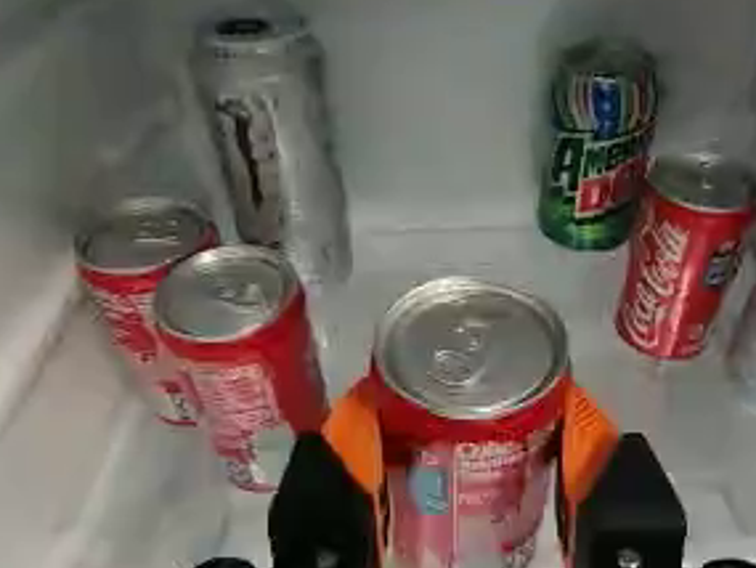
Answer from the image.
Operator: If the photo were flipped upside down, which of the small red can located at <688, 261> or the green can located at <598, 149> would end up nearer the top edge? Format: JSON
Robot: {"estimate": "the small red can"}
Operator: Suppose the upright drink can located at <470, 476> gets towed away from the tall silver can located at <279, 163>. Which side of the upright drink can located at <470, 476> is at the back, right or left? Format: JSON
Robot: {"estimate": "left"}
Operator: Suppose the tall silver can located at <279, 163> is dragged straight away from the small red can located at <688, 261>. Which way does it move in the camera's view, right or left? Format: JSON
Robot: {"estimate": "left"}
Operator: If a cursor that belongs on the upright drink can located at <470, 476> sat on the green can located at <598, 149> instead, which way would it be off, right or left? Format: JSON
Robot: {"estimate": "right"}
